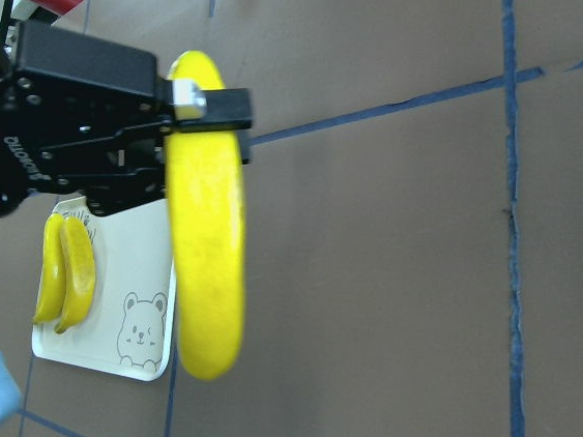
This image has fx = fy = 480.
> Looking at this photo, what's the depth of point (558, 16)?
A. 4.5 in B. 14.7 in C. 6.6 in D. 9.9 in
B
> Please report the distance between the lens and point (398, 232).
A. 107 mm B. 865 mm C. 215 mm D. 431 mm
D
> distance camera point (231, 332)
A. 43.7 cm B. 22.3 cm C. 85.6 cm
B
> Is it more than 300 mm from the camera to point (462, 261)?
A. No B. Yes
B
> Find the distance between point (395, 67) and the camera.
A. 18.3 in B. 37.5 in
A
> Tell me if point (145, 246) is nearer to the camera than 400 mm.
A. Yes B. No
B
